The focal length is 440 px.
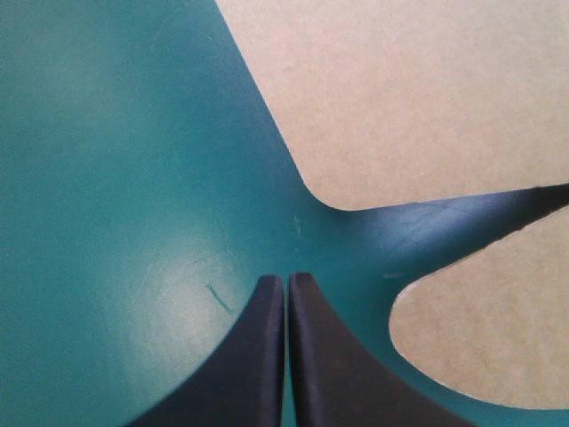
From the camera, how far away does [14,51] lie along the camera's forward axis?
0.237 metres

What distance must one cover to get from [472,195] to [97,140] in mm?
186

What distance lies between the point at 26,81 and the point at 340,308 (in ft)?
0.659

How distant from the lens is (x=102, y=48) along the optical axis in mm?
229

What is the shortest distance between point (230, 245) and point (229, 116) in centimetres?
6.4

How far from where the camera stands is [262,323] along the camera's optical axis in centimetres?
9.0

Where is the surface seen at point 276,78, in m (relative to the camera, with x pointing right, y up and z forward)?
(-0.002, 0.054, 0.211)

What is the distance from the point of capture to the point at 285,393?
8.11 inches

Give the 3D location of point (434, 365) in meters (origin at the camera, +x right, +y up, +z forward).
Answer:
(0.068, -0.077, 0.196)

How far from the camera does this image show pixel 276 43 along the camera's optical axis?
0.689 ft

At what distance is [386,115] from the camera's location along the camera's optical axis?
0.202 meters

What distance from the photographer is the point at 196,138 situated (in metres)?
0.221

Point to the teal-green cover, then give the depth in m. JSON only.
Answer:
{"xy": [107, 178], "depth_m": 0.228}

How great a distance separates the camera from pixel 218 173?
219mm

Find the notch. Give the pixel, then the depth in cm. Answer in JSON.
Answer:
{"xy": [444, 209], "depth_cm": 20.2}

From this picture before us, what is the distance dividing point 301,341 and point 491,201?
14.8 centimetres
